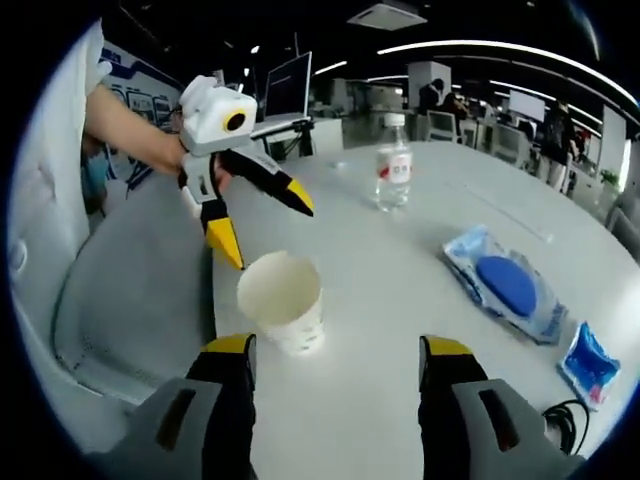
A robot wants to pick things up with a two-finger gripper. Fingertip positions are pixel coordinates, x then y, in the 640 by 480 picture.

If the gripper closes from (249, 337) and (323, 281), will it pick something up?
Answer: Yes

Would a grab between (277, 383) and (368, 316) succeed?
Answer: No

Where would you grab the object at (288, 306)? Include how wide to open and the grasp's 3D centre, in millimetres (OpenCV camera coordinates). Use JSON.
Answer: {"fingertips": [[239, 324], [332, 288]], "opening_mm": 90, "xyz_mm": [-41, 54, 174]}

